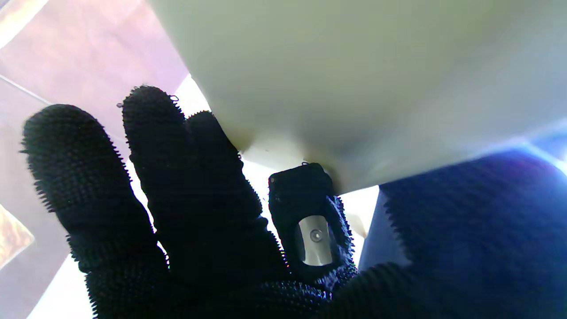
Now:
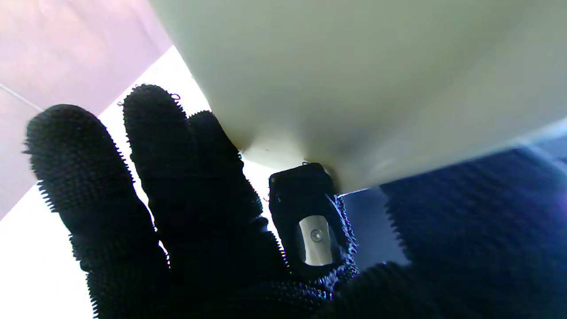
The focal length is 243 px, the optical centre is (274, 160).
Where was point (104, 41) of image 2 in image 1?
[145, 63]
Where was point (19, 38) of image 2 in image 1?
[78, 73]
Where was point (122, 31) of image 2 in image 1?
[158, 51]
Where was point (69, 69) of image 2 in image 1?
[121, 93]
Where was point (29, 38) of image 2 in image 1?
[86, 72]
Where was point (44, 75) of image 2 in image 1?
[101, 101]
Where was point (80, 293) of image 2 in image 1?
hidden
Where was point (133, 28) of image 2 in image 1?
[167, 47]
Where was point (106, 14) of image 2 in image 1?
[143, 39]
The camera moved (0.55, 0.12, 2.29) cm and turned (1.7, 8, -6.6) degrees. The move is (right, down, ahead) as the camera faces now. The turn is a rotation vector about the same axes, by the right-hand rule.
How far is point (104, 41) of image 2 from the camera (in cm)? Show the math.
Match in image 1: (145, 63)
Lens distortion: small
With the camera's turn undone = (145, 63) rotated by (-1.7, -8, 6.6) degrees = (113, 46)
Shift in x = 113 - 104 = 9 px, too small to triangulate
Depth by eye ~ 49.7 cm
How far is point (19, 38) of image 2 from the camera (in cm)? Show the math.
Match in image 1: (78, 73)
Lens distortion: too large to triangulate
Depth by eye ~ 40.9 cm
